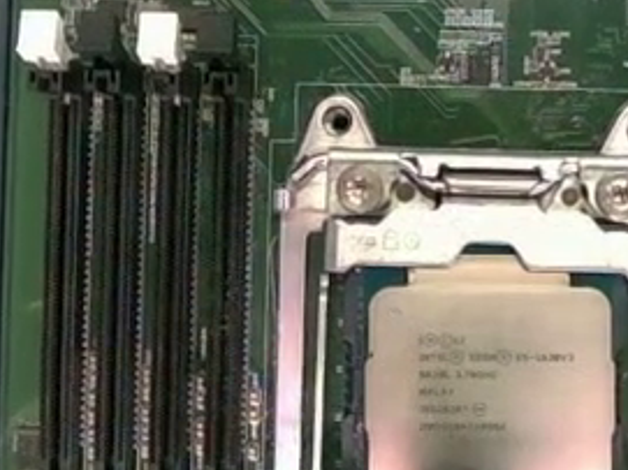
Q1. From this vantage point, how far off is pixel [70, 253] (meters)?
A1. About 0.176 meters.

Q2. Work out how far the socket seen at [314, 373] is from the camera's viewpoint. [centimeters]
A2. About 17.2 centimeters.

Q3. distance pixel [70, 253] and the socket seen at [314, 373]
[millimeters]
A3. About 50 millimeters.

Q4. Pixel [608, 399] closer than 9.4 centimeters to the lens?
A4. No.

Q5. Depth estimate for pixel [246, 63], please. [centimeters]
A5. About 17.2 centimeters.

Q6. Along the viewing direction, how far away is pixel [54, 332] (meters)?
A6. About 0.177 meters.

